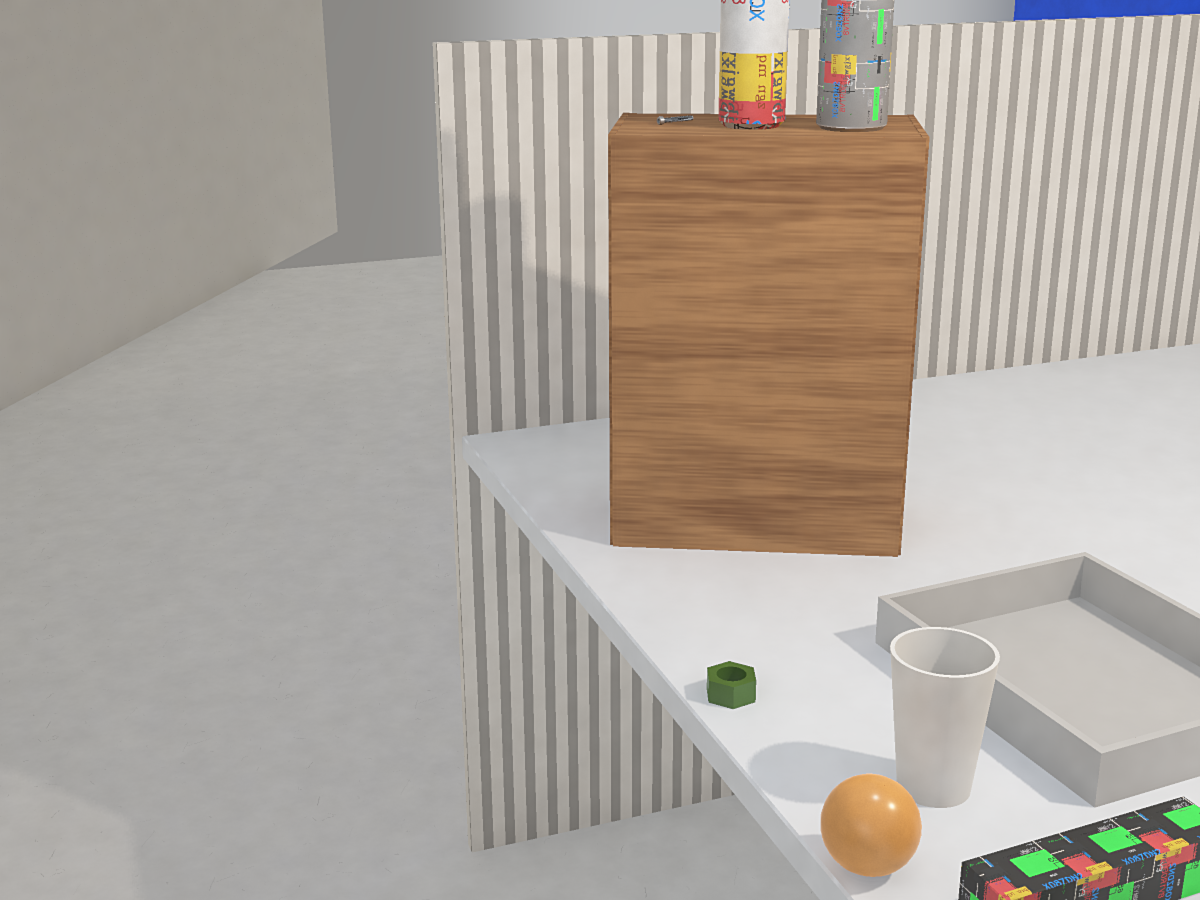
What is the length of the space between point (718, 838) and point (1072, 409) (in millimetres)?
752

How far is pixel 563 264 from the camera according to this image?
1792 millimetres

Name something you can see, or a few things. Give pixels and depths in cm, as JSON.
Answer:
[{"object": "nut", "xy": [731, 685], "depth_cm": 119.1}, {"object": "tray", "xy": [1077, 669], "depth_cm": 124.8}]

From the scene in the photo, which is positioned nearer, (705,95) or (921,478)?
(921,478)

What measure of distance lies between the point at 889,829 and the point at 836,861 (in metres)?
0.05

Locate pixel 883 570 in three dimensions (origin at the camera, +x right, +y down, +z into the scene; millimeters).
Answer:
(276, 117, 1443)

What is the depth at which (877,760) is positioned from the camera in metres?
1.12

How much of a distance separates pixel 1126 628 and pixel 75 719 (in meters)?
1.70

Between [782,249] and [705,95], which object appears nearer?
[782,249]

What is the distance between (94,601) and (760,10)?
191.6 centimetres

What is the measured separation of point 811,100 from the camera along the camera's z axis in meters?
1.84

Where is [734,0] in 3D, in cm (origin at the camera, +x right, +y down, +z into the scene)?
(12.3, -41.0, 135.1)

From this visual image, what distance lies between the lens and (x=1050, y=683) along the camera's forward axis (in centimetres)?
122.6

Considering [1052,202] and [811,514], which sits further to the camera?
[1052,202]

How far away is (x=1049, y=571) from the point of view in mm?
1352

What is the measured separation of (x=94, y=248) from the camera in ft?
13.79

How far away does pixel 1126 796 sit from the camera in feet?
3.52

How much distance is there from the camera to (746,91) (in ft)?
4.50
